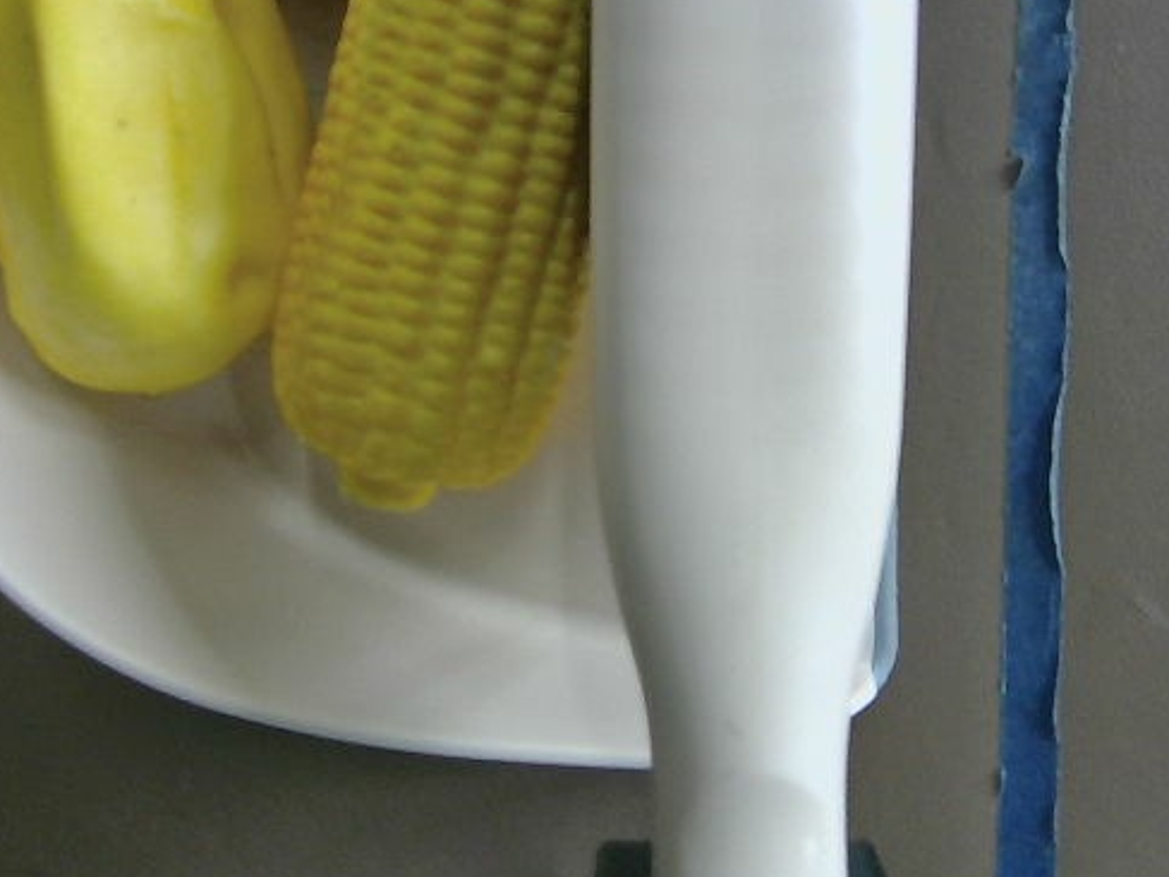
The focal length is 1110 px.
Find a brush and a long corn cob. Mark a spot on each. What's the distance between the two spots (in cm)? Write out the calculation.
Brush: at (758, 339), depth ~ 10.5 cm
Long corn cob: at (458, 147), depth ~ 16.6 cm
Offset in the image plane ~ 4.7 cm
Depth offset = 16.6 - 10.5 = 6.1 cm
Distance = sqrt(offset in the image plane**2 + depth offset**2) = sqrt(4.7**2 + 6.1**2) = 7.7 cm
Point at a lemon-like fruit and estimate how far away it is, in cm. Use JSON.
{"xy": [120, 123], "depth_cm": 17.5}
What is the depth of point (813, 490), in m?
0.105
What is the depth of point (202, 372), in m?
0.193
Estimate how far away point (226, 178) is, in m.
0.183
